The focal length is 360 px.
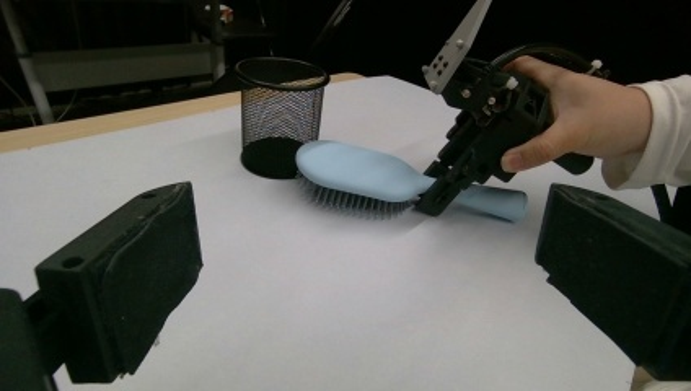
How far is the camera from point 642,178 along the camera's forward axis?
11.33 inches

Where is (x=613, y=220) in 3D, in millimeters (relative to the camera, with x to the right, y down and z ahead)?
(59, 6, 77)

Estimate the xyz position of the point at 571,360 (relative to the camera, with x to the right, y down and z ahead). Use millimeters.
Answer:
(150, 110, 233)

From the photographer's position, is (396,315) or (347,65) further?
(347,65)

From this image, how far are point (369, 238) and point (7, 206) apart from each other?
0.294 m

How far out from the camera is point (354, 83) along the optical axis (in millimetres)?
658

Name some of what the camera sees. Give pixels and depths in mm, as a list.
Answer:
- light-blue hairbrush (365, 173): 325 mm

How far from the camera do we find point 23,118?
1580mm

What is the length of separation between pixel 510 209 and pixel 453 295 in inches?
4.68

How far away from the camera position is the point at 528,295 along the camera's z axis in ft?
0.906

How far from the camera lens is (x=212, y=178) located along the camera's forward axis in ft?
1.149

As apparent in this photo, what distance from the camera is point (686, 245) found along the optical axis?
2.63 inches

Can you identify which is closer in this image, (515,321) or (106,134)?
(515,321)

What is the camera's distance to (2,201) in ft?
0.936

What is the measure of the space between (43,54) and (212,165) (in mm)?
1437

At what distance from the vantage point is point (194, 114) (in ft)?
1.663

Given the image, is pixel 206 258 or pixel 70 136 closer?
pixel 206 258

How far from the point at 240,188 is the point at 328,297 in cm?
15.1
